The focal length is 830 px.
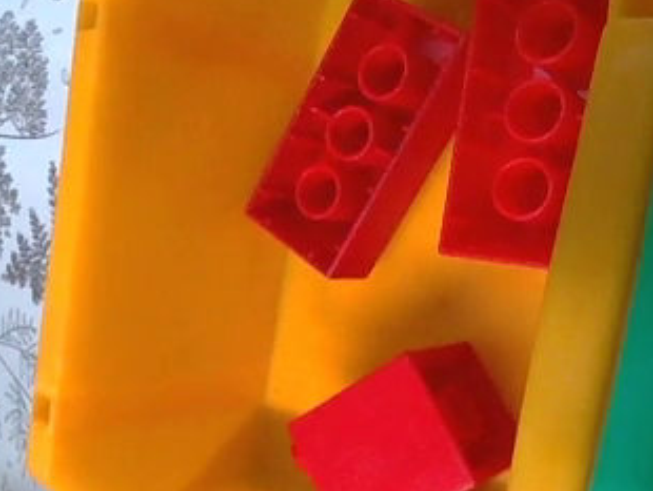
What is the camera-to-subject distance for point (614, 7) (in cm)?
12.2

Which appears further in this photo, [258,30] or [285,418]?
[285,418]

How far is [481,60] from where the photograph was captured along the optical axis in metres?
0.18

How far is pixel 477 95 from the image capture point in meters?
0.18

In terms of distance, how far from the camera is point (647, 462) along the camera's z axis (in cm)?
11.4

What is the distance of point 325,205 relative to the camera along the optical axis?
0.21 metres

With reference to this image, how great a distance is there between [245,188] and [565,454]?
12.0cm

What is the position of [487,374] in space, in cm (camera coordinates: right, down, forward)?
(3.8, 3.1, 20.2)

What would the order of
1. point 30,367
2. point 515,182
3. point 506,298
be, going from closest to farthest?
point 515,182, point 506,298, point 30,367

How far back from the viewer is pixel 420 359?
0.601ft

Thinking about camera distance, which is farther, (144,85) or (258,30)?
(258,30)

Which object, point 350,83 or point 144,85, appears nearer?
point 144,85

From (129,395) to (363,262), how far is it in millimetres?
68

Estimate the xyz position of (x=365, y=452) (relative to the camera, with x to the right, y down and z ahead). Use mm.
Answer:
(9, 46, 185)

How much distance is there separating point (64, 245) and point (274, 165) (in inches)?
2.38

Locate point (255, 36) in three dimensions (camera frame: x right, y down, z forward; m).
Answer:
(-0.018, -0.051, 0.207)

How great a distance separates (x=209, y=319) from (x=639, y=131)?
4.97 inches

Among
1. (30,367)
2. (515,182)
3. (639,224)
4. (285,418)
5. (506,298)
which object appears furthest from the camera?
(30,367)

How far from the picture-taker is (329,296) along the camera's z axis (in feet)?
0.76

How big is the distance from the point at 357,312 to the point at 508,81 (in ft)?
0.24

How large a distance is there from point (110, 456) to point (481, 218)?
0.10 m

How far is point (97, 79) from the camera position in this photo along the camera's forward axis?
17.5cm

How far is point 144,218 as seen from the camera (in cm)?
19.2
